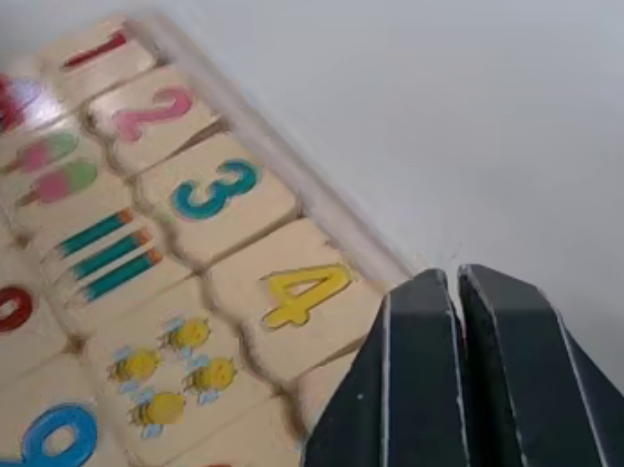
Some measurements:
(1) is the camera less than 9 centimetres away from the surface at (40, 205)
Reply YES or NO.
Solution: NO.
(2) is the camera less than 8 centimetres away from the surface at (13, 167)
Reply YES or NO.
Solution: NO.
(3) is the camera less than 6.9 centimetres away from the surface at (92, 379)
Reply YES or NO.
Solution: NO.
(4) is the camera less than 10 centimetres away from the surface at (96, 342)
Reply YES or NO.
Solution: NO.
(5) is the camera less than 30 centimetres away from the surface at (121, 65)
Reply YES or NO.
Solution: YES.
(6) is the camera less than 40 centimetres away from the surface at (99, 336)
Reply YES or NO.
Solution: YES.
